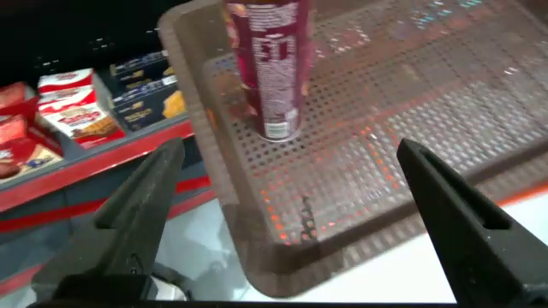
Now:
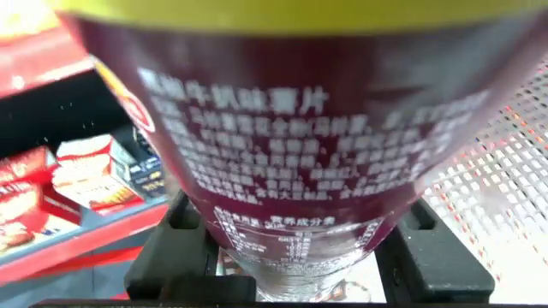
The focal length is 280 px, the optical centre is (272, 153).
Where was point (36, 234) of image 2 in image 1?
[21, 166]
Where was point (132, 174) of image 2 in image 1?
[115, 103]
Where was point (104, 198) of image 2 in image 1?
[88, 128]
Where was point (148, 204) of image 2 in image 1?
[129, 137]
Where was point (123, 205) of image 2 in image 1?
[106, 138]
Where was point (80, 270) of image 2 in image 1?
[56, 222]
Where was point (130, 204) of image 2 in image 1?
[111, 137]
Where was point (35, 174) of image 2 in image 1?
[15, 105]
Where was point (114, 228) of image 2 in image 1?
[97, 161]
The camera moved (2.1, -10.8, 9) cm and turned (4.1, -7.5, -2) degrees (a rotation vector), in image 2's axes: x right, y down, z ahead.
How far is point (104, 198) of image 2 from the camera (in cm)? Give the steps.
Match in image 1: (88, 128)
Lens distortion: small
Corrected for the turn = (88, 128) rotated by (-4.1, 7.5, 2) degrees = (138, 144)
Parallax in y = 144 − 198 = -54 px
Pixels from centre = 144 − 153 = -9 px
Depth = (focal length × move down − pixels from centre × move ahead) / parallax = (280 × (-10.8) − (-9) × 9) / (-54) = (-3024 − (-81)) / (-54) = -2943 / (-54) = 54.5 cm
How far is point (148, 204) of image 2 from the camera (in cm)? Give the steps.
Match in image 1: (129, 137)
Lens distortion: small
Corrected for the turn = (129, 137) rotated by (-4.1, 7.5, 2) degrees = (173, 153)
Parallax in y = 153 − 204 = -51 px
Pixels from centre = 153 − 153 = 0 px
Depth = (focal length × move down − pixels from centre × move ahead) / parallax = (280 × (-10.8) − 0 × 9) / (-51) = (-3024 − 0) / (-51) = -3024 / (-51) = 59.3 cm
